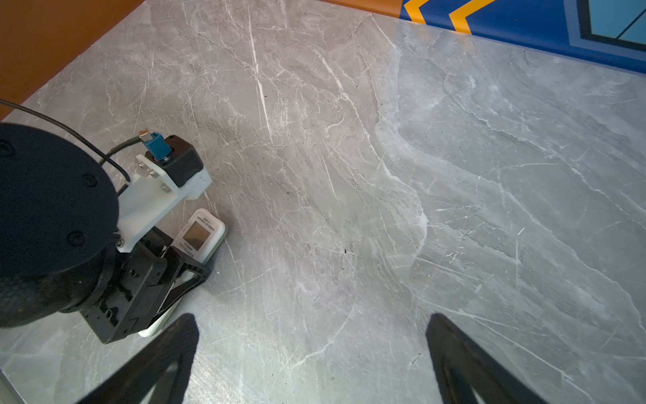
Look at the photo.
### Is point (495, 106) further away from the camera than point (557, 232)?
Yes.

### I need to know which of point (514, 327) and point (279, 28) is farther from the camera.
point (279, 28)

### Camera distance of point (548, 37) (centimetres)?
37

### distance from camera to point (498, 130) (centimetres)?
31

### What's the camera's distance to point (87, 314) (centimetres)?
18

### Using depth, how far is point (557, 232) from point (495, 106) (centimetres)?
18

